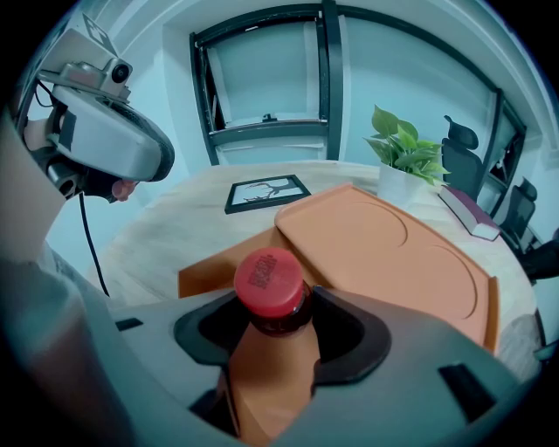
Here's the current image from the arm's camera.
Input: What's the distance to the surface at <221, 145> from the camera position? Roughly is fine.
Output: 92 cm
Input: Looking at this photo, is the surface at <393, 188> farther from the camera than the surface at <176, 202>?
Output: no
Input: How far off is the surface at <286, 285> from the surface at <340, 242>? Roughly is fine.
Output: 7 cm
